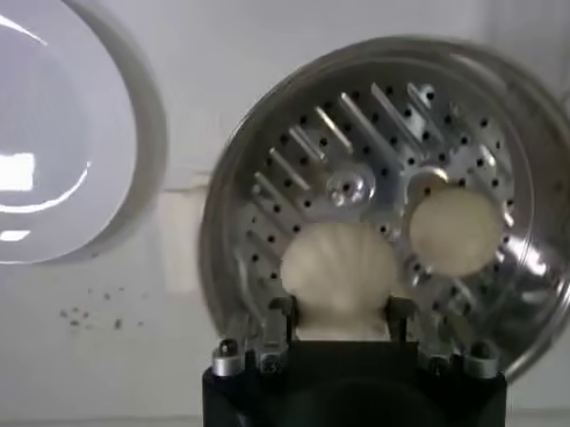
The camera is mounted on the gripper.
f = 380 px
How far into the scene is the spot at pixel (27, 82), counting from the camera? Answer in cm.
45.1

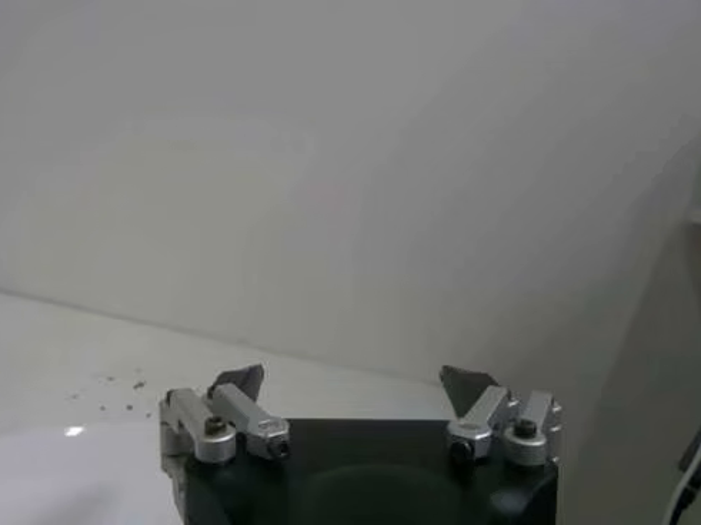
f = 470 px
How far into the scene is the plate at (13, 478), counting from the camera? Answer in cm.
27.8

